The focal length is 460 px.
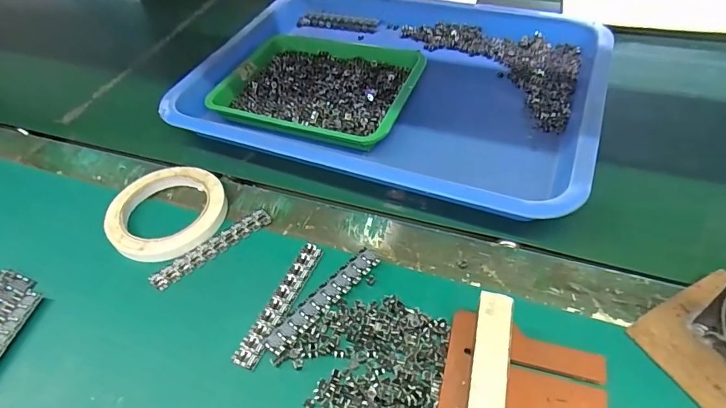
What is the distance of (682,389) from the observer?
289 mm

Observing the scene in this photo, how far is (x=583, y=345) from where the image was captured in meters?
0.311

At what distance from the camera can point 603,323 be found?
32.4cm

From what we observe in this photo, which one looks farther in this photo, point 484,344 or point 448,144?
point 448,144

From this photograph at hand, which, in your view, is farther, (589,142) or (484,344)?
(589,142)

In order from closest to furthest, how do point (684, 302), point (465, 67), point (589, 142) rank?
point (684, 302) < point (589, 142) < point (465, 67)

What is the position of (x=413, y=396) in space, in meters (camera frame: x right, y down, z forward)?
(0.033, 0.125, 0.294)

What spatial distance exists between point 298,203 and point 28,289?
0.231 meters

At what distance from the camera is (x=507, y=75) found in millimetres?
535

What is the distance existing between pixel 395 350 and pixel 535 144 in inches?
10.48

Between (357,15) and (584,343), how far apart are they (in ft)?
1.711

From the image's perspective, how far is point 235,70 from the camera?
55.4cm

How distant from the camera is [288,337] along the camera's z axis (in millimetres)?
326

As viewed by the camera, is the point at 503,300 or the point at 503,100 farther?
the point at 503,100

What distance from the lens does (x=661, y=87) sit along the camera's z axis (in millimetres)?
532

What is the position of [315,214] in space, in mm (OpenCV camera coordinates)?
(-43, 10, 414)

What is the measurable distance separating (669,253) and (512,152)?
16.4 cm

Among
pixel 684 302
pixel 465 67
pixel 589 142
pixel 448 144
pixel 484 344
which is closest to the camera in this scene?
pixel 484 344

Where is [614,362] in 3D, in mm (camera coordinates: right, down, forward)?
(166, 105, 301)

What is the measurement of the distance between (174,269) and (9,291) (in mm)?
129

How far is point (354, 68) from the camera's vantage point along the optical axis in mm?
548

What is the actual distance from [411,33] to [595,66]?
0.795 ft

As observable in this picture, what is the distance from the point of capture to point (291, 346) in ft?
1.056
